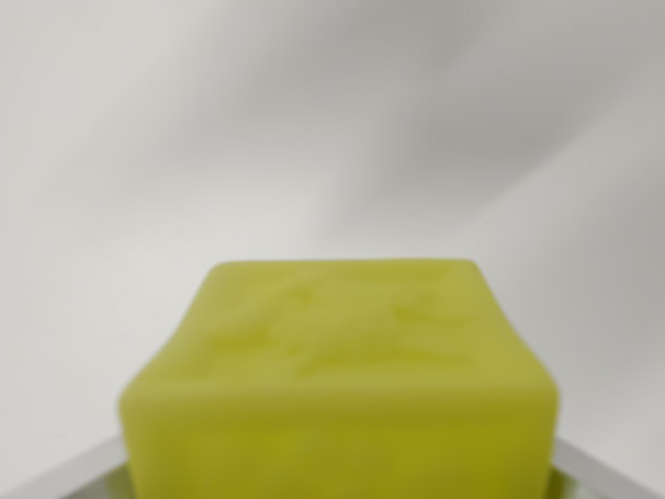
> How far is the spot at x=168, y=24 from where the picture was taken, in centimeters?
22.8
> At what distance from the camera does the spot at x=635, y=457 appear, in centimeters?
27.8
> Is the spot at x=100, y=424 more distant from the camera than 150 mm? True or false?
True.
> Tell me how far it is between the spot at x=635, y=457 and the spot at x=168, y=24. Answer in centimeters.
29.9
